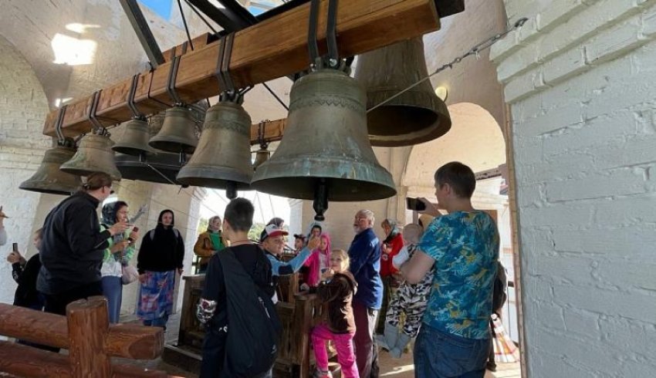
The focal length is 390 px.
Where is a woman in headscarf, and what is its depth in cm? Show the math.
Pixel: (116, 256)
Edges: (113, 322), (119, 200)
Apparent size = √((119 - 113)² + (322 - 200)²) = 122 px
Physical size ≈ 137.2 cm
Distance = focal length × physical size / apparent size = 390 × 137.2 / 122 = 438.6 cm
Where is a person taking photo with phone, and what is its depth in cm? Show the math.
Pixel: (75, 246)
Edges: (55, 312), (96, 172)
Apparent size = √((96 - 55)² + (312 - 172)²) = 146 px
Physical size ≈ 124.8 cm
Distance = focal length × physical size / apparent size = 390 × 124.8 / 146 = 333.4 cm
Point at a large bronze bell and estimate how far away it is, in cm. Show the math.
Pixel: (325, 145)
Edges: (325, 204), (328, 69)
Apparent size = √((328 - 325)² + (204 - 69)²) = 135 px
Physical size ≈ 74.5 cm
Distance = focal length × physical size / apparent size = 390 × 74.5 / 135 = 215.2 cm
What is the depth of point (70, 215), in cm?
331.7
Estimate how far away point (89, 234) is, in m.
3.329
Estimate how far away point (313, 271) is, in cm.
605.0
